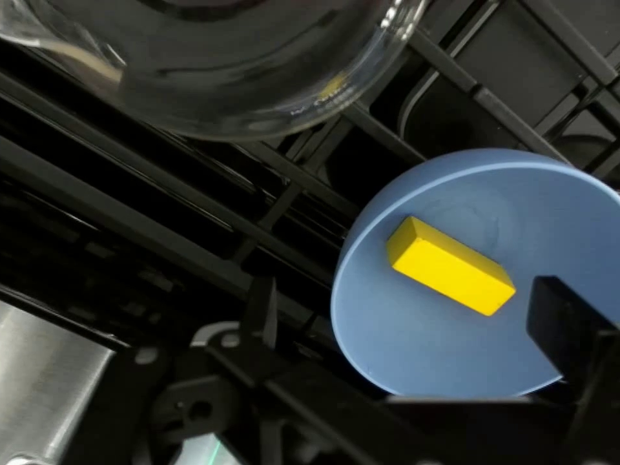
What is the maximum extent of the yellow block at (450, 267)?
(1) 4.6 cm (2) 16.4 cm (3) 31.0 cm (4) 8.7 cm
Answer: (4) 8.7 cm
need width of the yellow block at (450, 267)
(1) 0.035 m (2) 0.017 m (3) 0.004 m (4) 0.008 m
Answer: (1) 0.035 m
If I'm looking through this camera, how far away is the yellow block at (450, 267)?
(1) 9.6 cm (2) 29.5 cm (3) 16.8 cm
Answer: (2) 29.5 cm
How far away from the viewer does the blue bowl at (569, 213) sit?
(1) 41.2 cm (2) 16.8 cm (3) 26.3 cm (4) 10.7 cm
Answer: (3) 26.3 cm
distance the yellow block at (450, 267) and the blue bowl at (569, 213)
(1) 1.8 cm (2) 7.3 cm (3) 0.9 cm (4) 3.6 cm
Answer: (2) 7.3 cm
